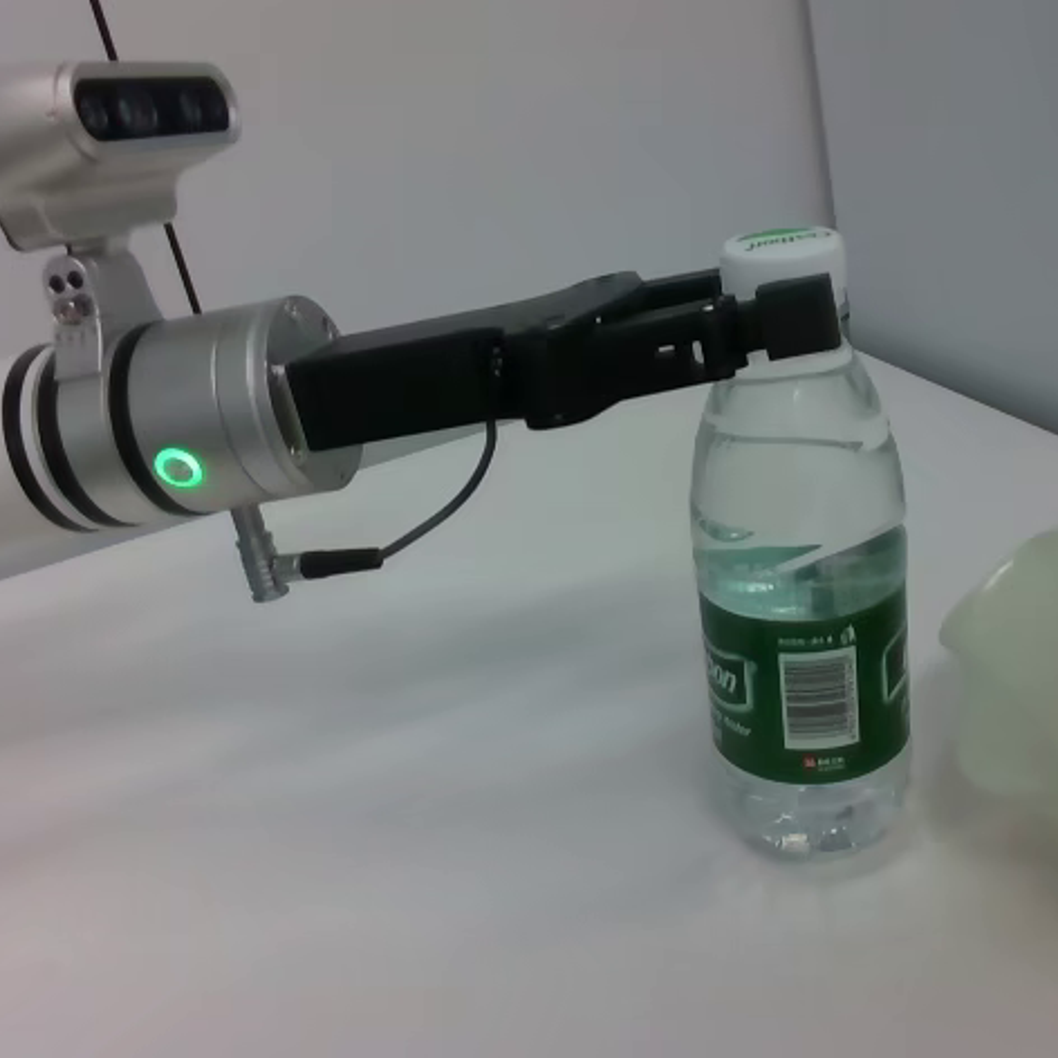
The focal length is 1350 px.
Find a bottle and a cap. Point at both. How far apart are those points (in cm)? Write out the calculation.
Bottle: at (801, 541), depth ≈ 36.2 cm
Cap: at (765, 256), depth ≈ 34.3 cm
Gap across the image ≈ 7.3 cm
Depth gap = 36.2 − 34.3 = 1.9 cm
Distance = √(gap across the image² + depth gap²) = √(7.3² + 1.9²) = 7.5 cm
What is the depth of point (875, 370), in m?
0.783
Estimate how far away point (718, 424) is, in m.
0.364
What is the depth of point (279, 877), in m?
0.452
